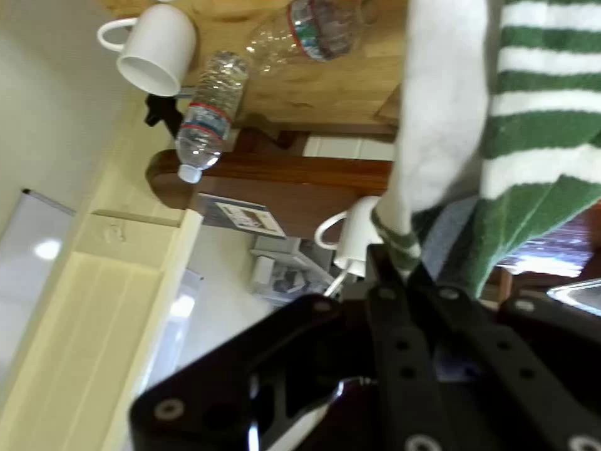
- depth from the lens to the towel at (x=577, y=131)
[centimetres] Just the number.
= 13.6
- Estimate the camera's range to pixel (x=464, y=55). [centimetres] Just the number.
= 12.8
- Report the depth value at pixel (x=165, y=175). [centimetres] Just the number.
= 77.3
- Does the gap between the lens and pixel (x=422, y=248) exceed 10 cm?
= yes
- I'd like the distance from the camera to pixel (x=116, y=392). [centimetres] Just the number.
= 83.0
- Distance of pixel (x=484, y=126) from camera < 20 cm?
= yes
